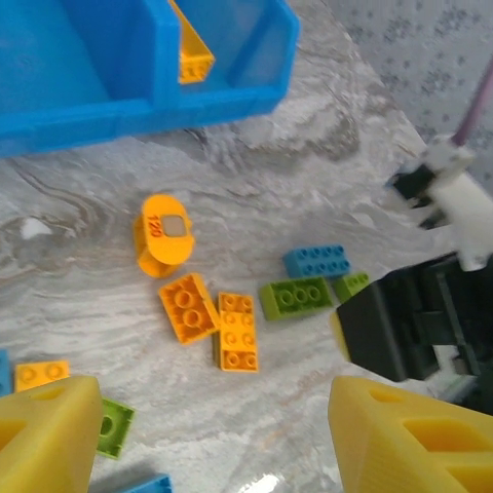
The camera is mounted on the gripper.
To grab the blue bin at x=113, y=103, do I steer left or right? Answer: Left.
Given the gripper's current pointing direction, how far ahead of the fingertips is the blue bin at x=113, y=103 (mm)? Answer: 273 millimetres or so.
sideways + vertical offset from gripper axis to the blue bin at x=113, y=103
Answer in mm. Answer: Shift 82 millimetres left and 37 millimetres up.
